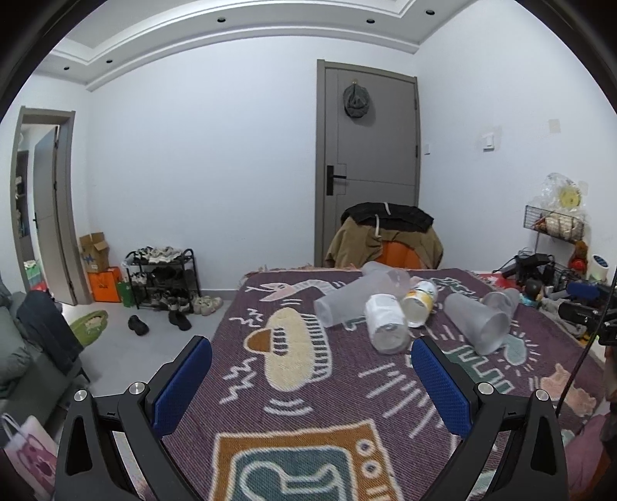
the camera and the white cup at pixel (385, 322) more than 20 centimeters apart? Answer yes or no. yes
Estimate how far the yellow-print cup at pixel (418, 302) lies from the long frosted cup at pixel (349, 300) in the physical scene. It comes to 13.1 centimeters.
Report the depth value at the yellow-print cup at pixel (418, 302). About 40.7 centimeters from the camera.
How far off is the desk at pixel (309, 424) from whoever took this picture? Close to 23.4 centimeters.
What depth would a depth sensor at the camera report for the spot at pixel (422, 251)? Its depth is about 113.5 centimeters.
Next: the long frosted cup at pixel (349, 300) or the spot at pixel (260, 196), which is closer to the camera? The nearer one is the long frosted cup at pixel (349, 300).
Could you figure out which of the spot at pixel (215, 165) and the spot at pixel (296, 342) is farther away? I think the spot at pixel (215, 165).
